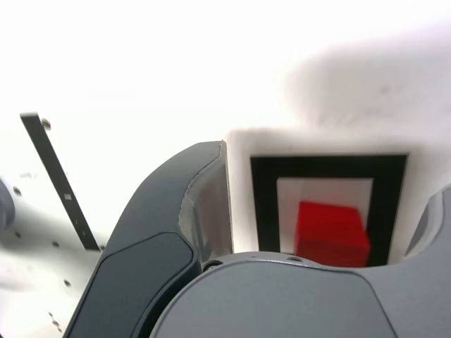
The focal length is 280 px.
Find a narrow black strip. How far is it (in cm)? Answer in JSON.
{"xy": [60, 182], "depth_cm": 25.4}
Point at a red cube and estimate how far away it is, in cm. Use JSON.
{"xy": [331, 233], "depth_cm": 17.0}
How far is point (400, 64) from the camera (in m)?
0.144
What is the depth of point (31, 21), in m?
0.186
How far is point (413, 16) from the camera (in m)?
0.134
